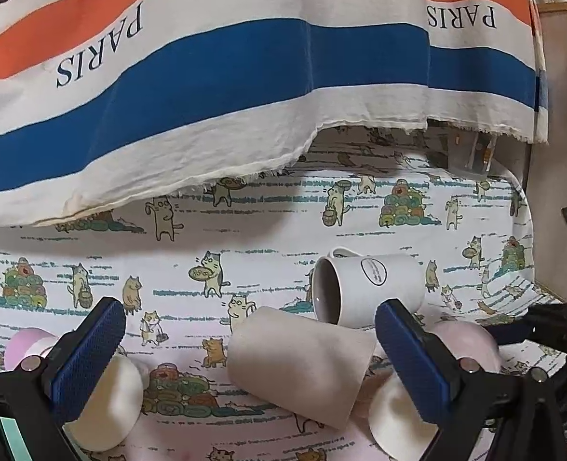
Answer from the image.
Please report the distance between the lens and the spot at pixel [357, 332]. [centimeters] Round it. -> 21 centimeters
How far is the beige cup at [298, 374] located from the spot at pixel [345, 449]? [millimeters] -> 77 millimeters
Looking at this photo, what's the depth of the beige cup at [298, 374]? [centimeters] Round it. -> 18 centimeters
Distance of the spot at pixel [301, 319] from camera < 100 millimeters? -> no
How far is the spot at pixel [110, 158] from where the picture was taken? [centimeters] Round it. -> 19 centimeters
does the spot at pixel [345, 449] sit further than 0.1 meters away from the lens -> yes
